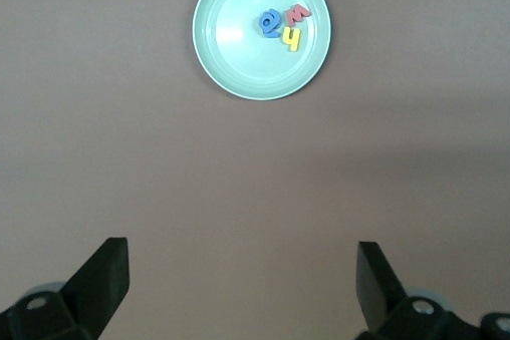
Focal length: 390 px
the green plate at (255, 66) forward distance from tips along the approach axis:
43.0 cm.
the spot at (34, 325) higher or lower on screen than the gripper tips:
Lower.
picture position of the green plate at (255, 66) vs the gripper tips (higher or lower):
Higher.
